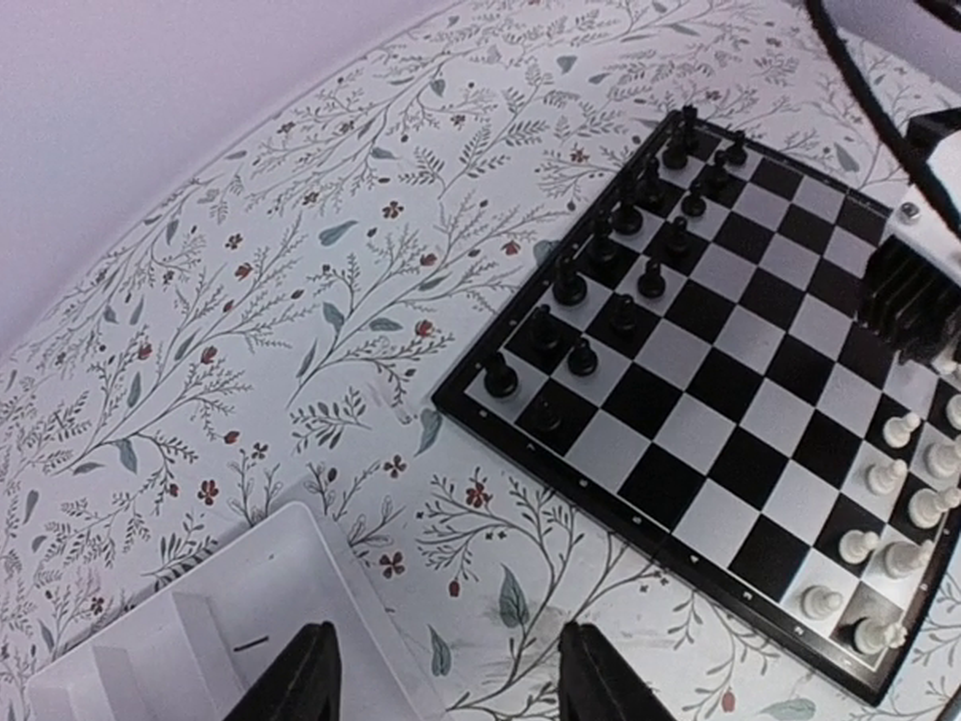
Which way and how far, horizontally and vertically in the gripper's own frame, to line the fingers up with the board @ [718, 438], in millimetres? Right by 131 mm, then down by 45 mm
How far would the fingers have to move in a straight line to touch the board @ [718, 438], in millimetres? Approx. 199 mm
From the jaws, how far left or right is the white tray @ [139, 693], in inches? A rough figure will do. Left by 8 in
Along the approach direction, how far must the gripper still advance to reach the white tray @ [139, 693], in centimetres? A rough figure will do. Approx. 9 cm
